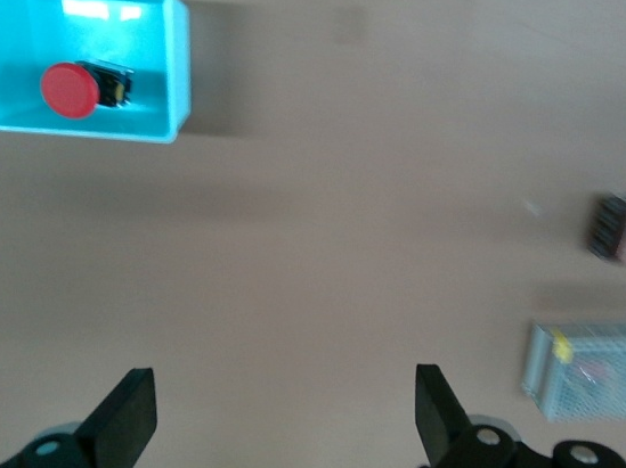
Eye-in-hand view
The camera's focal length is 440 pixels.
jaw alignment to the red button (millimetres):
161 to the left, then 132 up
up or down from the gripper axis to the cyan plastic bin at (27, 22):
up
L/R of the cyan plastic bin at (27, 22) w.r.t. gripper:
left
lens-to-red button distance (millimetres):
304
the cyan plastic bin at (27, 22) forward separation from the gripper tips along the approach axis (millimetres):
211
